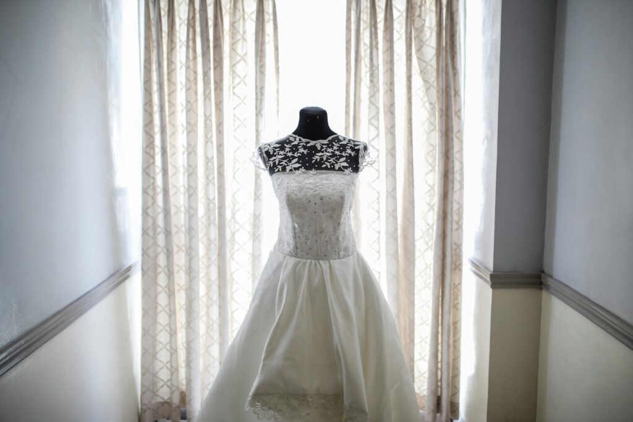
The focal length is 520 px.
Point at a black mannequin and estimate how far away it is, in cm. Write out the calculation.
Location: (308, 133)
Edges: (259, 150), (366, 147)
Size in the image = √((366 − 259)² + (150 − 147)²) = 107 px
Actual size ≈ 38.3 cm
Depth = focal length × actual size / size in the image = 520 × 38.3 / 107 = 186.1 cm
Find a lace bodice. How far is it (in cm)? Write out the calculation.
Location: (316, 196)
Edges: (312, 257), (321, 139)
Size in the image = √((321 − 312)² + (257 − 139)²) = 118 px
Actual size ≈ 40.7 cm
Depth = focal length × actual size / size in the image = 520 × 40.7 / 118 = 179.4 cm
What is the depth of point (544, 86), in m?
1.99
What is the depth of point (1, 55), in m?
1.36
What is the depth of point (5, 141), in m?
1.37
